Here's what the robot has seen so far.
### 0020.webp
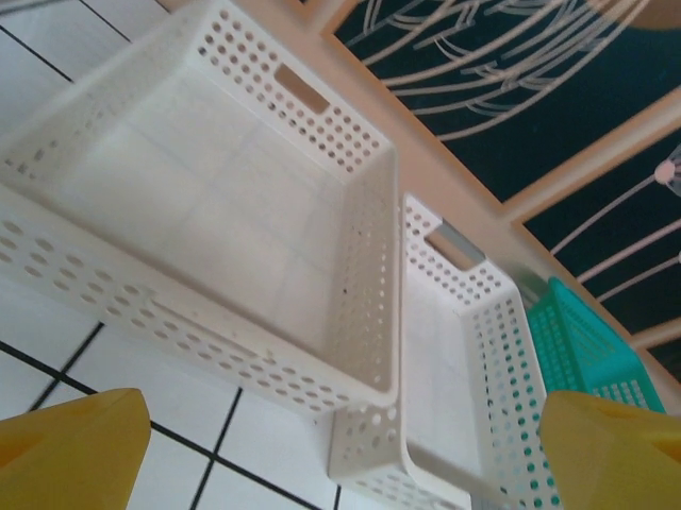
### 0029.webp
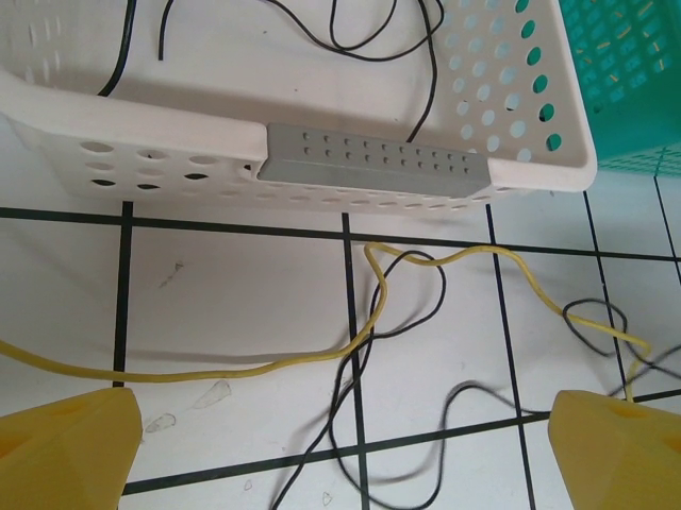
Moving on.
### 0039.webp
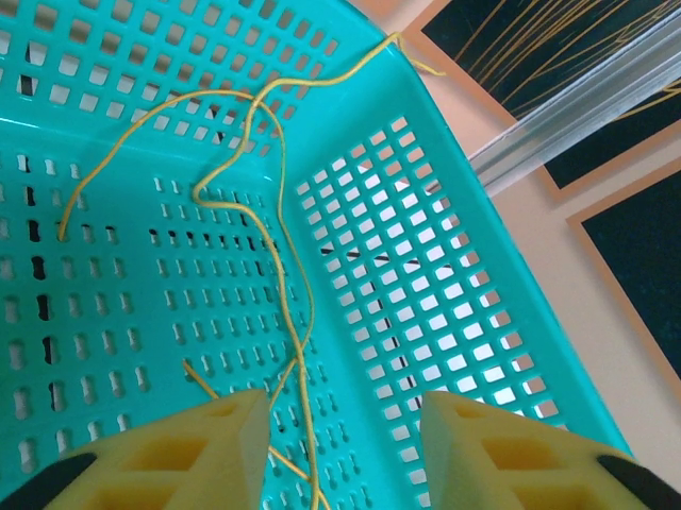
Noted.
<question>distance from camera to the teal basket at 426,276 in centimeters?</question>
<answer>22 cm</answer>
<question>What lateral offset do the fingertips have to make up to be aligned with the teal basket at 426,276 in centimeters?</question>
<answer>4 cm to the right</answer>
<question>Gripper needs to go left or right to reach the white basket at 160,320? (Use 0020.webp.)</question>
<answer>left</answer>
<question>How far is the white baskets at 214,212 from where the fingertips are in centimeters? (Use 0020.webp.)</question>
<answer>30 cm</answer>
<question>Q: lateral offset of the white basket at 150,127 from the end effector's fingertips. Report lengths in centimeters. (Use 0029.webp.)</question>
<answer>5 cm to the left</answer>
